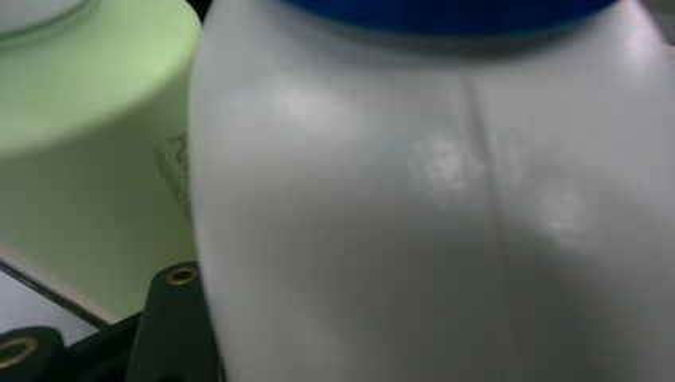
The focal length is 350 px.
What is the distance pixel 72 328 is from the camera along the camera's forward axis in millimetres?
216

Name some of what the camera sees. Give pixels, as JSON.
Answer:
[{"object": "white bottle", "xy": [430, 207]}, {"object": "green bottle", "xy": [96, 144]}]
